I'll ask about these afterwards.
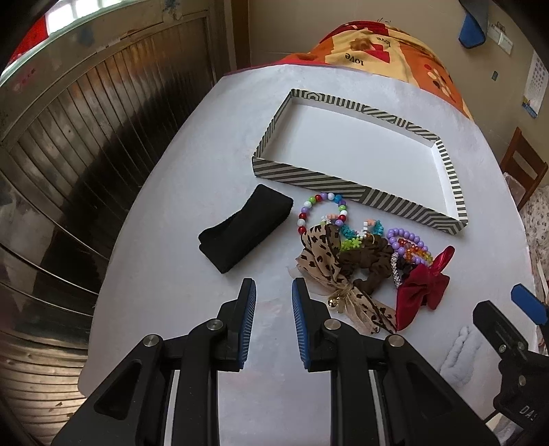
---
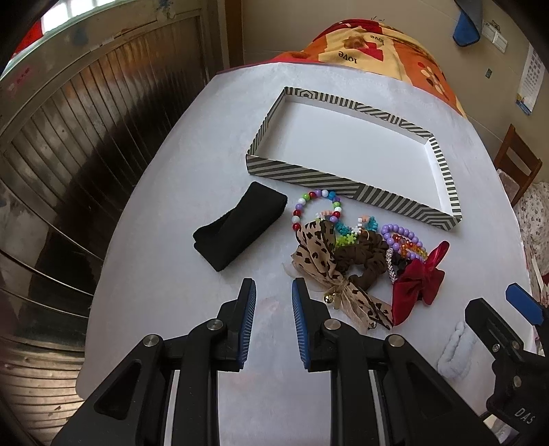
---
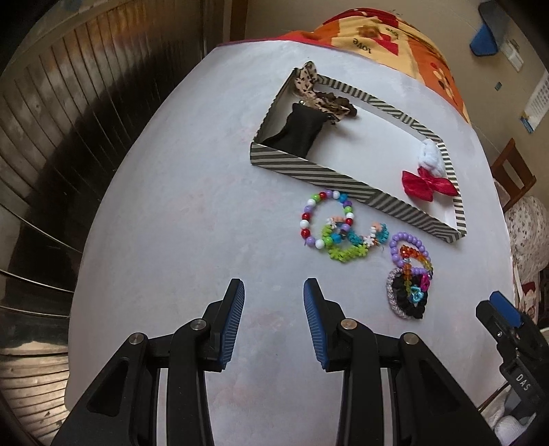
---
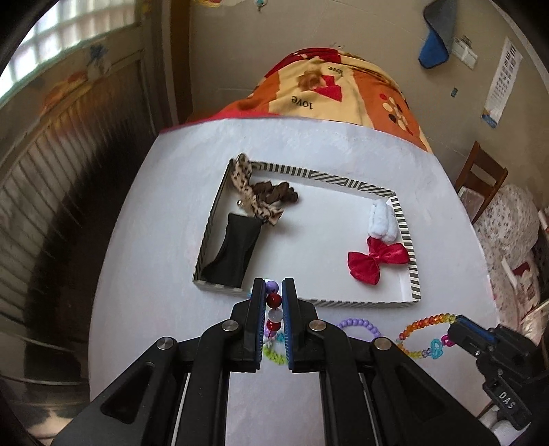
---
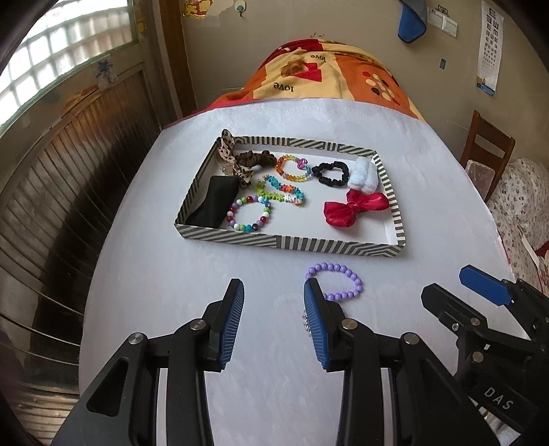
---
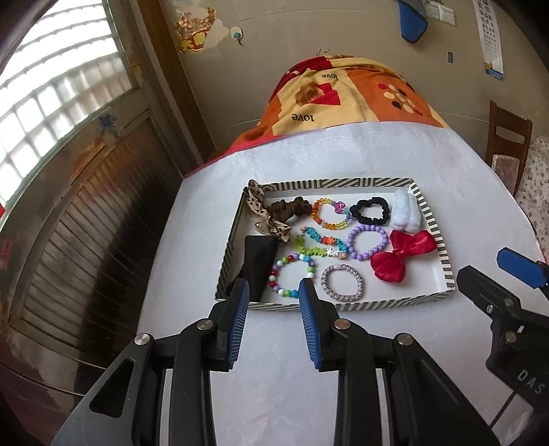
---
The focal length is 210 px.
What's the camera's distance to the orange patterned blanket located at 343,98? About 17.6 inches.
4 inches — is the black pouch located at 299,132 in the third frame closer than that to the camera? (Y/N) N
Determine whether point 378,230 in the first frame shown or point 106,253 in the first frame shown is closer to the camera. Point 378,230 in the first frame shown is closer to the camera.
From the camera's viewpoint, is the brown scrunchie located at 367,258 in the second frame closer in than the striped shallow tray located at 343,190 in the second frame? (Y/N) Y
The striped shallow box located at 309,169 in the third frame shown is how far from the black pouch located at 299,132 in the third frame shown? ~2.0 inches
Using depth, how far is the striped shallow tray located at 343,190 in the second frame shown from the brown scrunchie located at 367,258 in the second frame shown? ~3.7 inches
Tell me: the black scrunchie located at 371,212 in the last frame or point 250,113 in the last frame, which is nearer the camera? The black scrunchie located at 371,212 in the last frame, I think.
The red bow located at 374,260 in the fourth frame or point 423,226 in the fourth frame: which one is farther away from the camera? Point 423,226 in the fourth frame is farther.
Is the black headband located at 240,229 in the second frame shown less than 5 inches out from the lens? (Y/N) N
